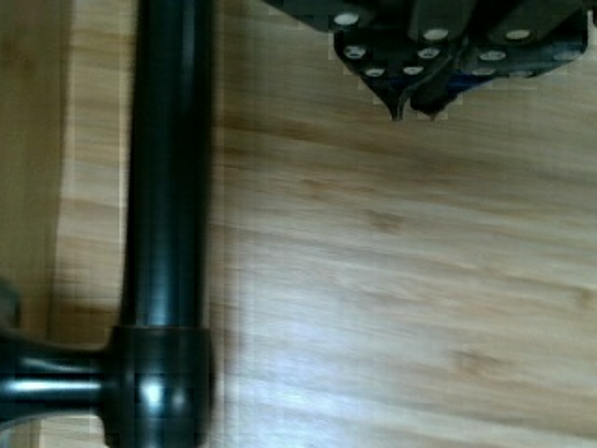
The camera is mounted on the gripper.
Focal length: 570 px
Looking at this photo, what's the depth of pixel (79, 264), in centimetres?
Roughly 20.4 cm from the viewpoint.
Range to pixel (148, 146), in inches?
Its depth is about 5.8 in.
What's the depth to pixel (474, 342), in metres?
Pixel (474, 342) sits about 0.204 m away.
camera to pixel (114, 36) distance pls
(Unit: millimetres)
215 mm or so.
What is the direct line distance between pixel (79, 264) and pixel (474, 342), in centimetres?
Estimated: 14.2 cm.
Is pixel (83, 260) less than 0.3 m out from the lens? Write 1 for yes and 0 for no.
1
